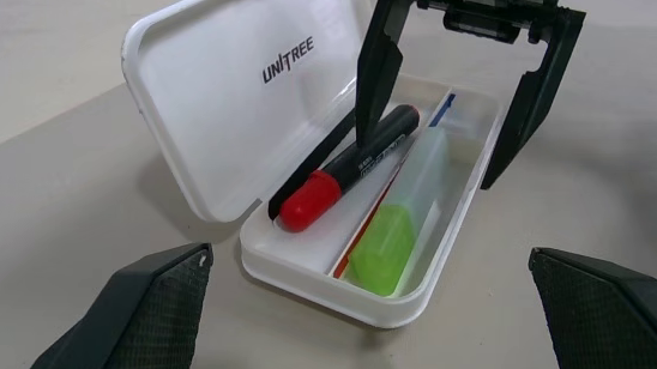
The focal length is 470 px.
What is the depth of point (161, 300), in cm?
7.5
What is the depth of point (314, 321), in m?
0.17
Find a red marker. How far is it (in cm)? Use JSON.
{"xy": [335, 179], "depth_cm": 19.5}
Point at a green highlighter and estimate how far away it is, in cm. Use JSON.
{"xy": [380, 256], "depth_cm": 17.0}
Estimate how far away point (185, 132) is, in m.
0.15
